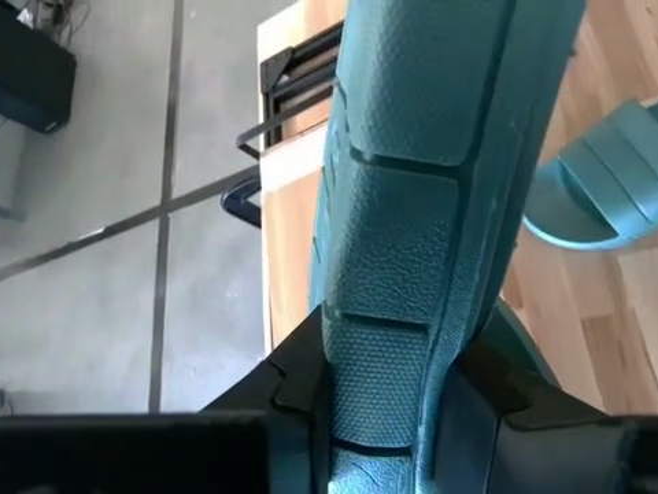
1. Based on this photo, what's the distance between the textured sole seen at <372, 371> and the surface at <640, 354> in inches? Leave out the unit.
15.4
